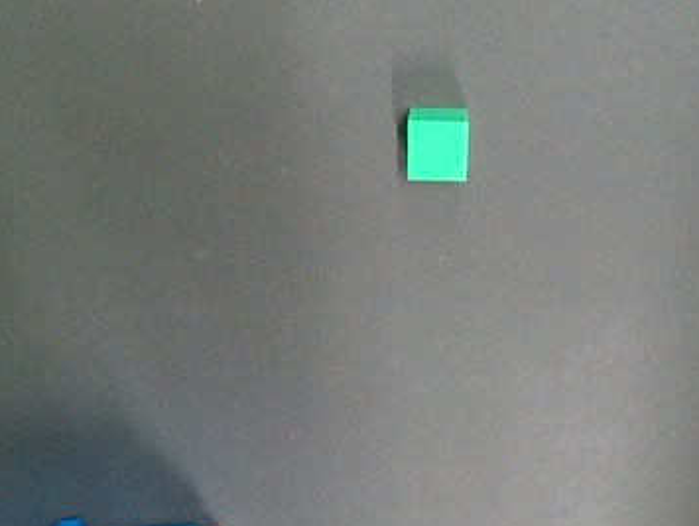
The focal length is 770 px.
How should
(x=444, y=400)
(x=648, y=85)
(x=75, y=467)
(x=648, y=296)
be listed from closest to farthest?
(x=648, y=85), (x=648, y=296), (x=444, y=400), (x=75, y=467)

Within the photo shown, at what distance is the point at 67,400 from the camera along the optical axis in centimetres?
59.0

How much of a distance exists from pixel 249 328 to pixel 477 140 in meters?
0.205

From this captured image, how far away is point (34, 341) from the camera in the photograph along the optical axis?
1.874 feet

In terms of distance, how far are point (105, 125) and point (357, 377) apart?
23.5 cm

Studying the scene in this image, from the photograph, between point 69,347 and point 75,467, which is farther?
point 75,467

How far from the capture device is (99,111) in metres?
0.498

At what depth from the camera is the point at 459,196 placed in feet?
1.618

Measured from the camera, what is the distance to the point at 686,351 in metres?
0.518

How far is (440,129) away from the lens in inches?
17.59

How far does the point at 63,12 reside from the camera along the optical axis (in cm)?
47.7

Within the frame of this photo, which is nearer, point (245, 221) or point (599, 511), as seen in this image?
point (245, 221)

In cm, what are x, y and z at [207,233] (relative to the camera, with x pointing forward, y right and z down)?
(52.3, -9.2, -1.8)

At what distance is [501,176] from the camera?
0.484 m

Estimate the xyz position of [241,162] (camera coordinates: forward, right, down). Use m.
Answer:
(0.501, -0.067, -0.062)

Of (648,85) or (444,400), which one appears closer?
(648,85)

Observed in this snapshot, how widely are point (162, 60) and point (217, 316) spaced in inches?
6.73

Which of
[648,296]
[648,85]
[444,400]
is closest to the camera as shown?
[648,85]

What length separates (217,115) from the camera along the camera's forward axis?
490mm

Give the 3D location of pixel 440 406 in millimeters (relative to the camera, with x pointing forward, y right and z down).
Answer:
(559, 68, 107)

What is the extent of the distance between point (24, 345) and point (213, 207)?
18.5 cm

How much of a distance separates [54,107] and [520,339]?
1.101 ft

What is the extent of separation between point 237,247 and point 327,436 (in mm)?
163
